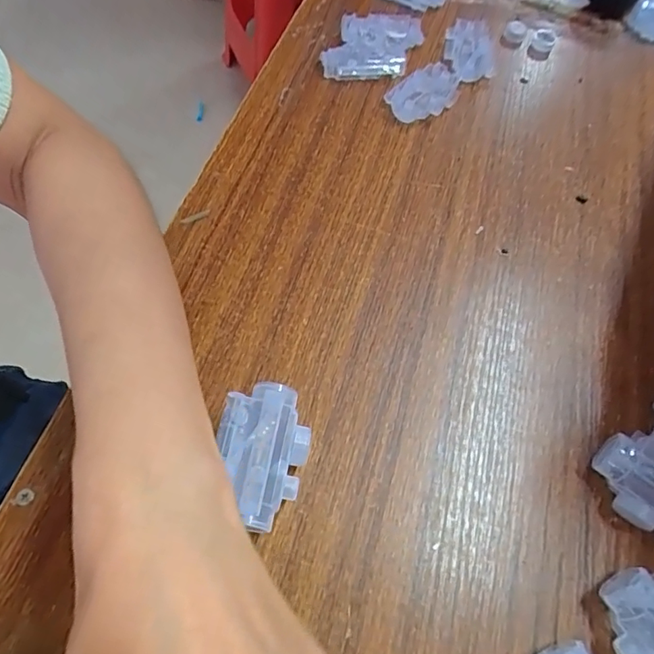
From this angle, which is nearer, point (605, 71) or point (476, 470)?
point (476, 470)

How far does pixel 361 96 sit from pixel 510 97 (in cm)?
12.3

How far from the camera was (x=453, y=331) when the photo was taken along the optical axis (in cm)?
30.3

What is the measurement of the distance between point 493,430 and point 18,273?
1.32 metres

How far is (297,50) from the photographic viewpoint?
429 mm

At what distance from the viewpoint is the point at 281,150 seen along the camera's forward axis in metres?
0.36

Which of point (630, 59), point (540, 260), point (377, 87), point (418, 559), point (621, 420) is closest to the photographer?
point (418, 559)

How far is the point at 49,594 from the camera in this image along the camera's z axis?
22.7cm

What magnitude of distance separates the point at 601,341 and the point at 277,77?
307mm

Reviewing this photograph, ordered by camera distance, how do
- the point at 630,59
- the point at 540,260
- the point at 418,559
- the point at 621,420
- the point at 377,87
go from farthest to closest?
the point at 630,59, the point at 377,87, the point at 540,260, the point at 621,420, the point at 418,559

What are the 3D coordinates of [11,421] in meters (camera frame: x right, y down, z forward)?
(-0.226, 0.068, 0.352)

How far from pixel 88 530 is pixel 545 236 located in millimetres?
323

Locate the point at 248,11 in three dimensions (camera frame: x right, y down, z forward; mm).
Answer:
(-185, -745, 1162)

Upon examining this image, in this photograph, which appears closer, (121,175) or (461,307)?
(121,175)

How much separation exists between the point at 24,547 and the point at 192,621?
0.500 ft

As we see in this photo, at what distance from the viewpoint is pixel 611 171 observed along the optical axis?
14.48 inches

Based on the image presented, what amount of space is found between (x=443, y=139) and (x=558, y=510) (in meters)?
0.27

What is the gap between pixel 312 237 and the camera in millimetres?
329

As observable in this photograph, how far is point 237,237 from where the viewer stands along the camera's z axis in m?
0.33

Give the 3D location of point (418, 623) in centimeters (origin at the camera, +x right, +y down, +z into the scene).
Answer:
(4.3, 14.1, 23.3)

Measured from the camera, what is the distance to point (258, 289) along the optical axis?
309 millimetres

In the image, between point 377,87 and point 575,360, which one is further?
point 377,87

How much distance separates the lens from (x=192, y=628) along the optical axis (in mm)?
131
